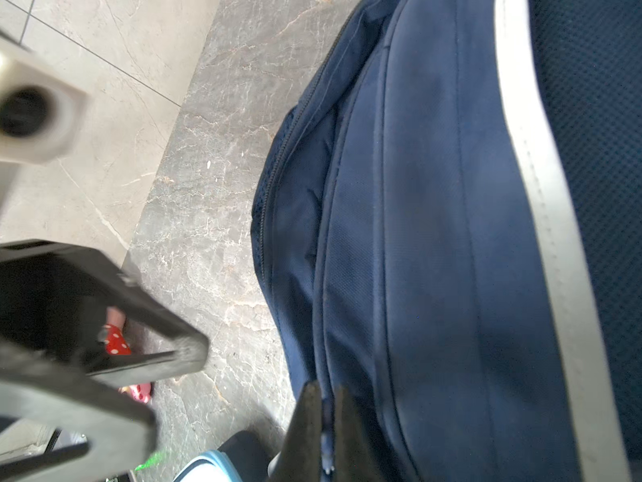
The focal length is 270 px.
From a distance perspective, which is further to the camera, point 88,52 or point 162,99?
point 162,99

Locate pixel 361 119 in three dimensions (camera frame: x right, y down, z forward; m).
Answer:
(0.021, -0.058, 0.138)

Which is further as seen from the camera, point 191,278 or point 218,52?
point 218,52

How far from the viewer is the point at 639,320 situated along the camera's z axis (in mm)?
67

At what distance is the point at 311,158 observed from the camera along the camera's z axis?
0.170 m

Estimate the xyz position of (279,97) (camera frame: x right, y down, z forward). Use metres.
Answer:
(-0.048, -0.156, 0.314)

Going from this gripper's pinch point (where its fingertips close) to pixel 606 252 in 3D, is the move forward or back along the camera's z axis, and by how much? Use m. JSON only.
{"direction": "back", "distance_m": 0.024}

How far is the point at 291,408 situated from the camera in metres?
0.233

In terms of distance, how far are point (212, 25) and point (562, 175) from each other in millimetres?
550

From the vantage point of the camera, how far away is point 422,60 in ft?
0.363

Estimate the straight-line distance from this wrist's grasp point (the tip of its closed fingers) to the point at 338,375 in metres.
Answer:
0.022

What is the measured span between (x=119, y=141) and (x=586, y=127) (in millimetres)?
598

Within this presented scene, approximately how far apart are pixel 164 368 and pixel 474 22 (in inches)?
7.18

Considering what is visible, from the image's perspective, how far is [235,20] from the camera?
1.329ft

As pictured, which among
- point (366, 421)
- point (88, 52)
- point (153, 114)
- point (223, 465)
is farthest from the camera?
point (153, 114)

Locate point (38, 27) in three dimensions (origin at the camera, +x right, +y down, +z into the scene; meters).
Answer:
(-0.385, -0.275, 0.378)

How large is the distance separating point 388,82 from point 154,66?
1.711 ft

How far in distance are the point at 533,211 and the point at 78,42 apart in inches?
23.58

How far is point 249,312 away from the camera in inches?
11.11

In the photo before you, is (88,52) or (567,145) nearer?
(567,145)

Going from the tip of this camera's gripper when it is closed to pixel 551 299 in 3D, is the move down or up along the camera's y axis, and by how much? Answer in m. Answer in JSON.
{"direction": "up", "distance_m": 0.035}

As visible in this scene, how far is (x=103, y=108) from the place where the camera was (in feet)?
1.479

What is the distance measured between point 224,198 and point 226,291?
4.32 inches

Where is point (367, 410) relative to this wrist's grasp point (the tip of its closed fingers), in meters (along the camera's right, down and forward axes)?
(0.017, 0.012, 0.011)

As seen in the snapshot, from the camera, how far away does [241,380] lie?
0.894 feet

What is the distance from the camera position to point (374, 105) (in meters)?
0.132

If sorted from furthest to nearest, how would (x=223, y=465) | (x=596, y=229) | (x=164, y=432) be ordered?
(x=164, y=432) → (x=223, y=465) → (x=596, y=229)
